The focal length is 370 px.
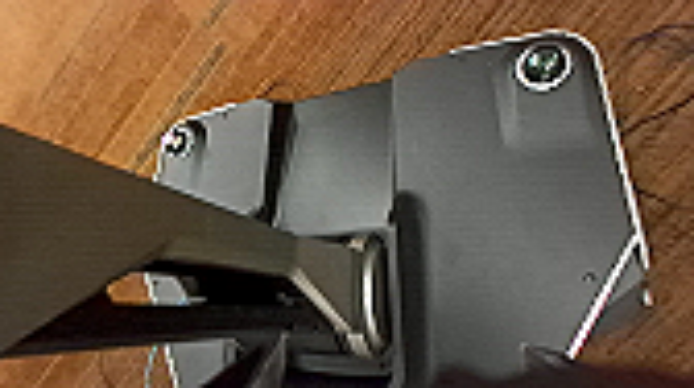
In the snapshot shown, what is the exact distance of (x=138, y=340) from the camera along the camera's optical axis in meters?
0.179

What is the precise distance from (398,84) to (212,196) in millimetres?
314

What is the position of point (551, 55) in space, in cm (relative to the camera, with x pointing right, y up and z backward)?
(22.5, 15.2, -40.9)

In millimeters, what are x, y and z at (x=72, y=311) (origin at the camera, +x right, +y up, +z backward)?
(-112, -48, -152)

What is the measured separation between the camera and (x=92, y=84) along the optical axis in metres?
1.127

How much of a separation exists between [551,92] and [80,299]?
1.482 ft

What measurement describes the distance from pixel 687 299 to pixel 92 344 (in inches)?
28.29

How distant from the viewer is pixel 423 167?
1.445 ft

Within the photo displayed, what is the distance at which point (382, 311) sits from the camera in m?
0.359

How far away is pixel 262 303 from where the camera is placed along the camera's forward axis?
316 millimetres

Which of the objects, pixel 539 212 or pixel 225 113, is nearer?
pixel 539 212

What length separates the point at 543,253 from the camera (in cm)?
37.1

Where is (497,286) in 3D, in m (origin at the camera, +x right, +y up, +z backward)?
(0.152, -0.094, -0.375)

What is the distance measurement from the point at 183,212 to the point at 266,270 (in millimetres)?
87

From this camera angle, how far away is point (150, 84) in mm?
1055

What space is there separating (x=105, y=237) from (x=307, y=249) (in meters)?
0.160

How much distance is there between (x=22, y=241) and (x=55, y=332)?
42 millimetres

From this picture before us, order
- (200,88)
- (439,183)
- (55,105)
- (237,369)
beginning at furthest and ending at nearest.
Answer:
(55,105)
(200,88)
(439,183)
(237,369)

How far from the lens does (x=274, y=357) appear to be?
121 millimetres

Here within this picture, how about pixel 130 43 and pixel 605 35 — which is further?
pixel 130 43

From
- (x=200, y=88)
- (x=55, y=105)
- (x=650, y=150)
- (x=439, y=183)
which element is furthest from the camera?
(x=55, y=105)

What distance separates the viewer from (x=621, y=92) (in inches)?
23.14
